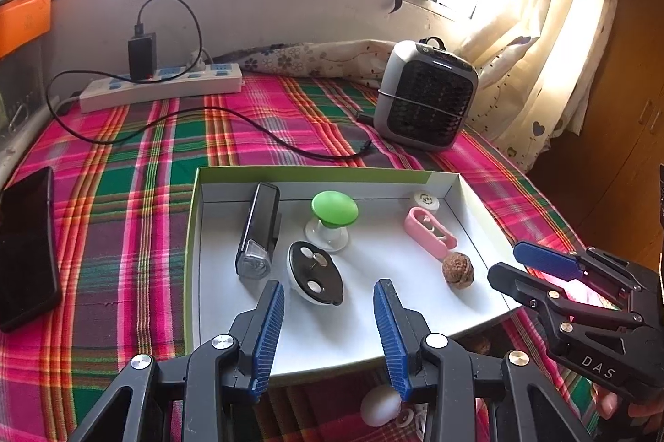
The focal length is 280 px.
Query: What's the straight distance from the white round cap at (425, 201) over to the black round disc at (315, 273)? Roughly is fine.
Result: Just about 0.13 metres.
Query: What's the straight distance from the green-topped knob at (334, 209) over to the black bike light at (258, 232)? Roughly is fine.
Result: Just about 0.05 metres.
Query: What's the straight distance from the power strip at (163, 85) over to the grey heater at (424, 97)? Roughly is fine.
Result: Just about 0.34 metres.
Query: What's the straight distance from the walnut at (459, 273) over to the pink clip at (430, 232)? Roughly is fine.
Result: Just about 0.04 metres.
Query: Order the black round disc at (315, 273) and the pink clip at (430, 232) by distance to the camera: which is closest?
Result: That's the black round disc.
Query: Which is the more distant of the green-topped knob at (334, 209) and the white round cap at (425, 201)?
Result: The white round cap is the more distant one.
